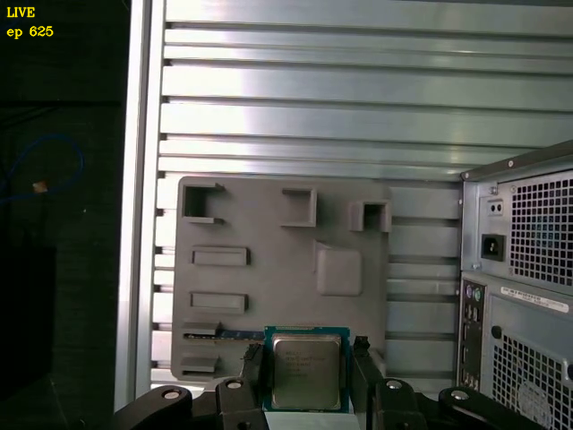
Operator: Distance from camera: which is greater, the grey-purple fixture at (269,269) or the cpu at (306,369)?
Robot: grey-purple fixture
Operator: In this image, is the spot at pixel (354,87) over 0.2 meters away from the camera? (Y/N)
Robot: Y.
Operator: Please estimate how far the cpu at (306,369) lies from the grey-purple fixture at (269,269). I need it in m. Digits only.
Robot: 0.215
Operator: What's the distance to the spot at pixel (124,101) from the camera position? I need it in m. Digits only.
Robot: 1.234
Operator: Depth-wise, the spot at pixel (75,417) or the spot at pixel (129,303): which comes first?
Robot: spot at pixel (129,303)
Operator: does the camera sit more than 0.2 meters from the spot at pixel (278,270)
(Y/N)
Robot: Y.
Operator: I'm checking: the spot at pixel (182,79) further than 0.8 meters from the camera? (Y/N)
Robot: N.
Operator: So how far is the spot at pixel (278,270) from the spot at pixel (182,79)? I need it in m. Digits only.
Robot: 0.228
